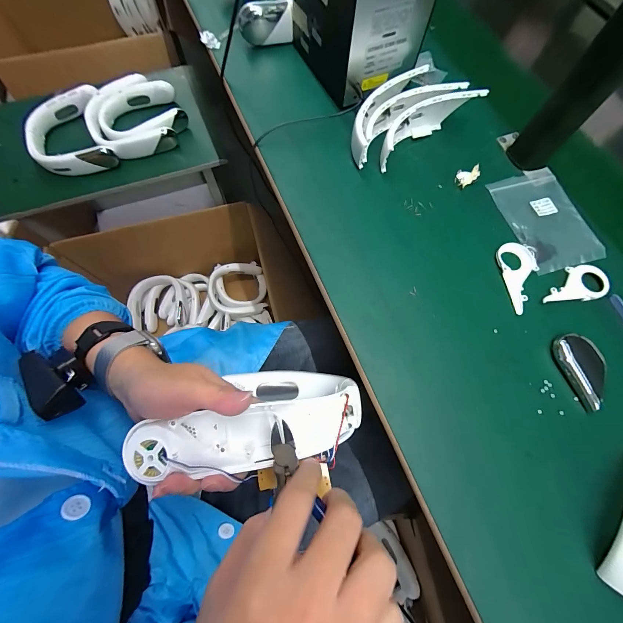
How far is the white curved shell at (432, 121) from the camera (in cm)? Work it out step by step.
Opposite edges: (380, 169), (487, 89)
True span ≈ 19.4 cm
Apparent span = √((487 - 380)² + (169 - 89)²) = 134 px
Focal length ≈ 290 px
Distance from the camera = focal length · true span / apparent span = 290 · 19.4 / 134 = 42.0 cm
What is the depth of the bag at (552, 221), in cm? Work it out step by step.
Opposite edges: (486, 186), (605, 257)
True span ≈ 19.2 cm
Apparent span = √((605 - 486)² + (257 - 186)²) = 139 px
Distance from the camera = focal length · true span / apparent span = 290 · 19.2 / 139 = 40.1 cm
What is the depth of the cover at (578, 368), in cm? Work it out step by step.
Opposite edges: (556, 337), (601, 407)
True span ≈ 9.2 cm
Apparent span = √((601 - 556)² + (407 - 337)²) = 83 px
Distance from the camera = focal length · true span / apparent span = 290 · 9.2 / 83 = 32.1 cm
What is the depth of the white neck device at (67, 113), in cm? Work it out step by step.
Opposite edges: (57, 94), (81, 176)
True span ≈ 21.8 cm
Apparent span = √((81 - 57)² + (176 - 94)²) = 85 px
Distance from the camera = focal length · true span / apparent span = 290 · 21.8 / 85 = 74.4 cm
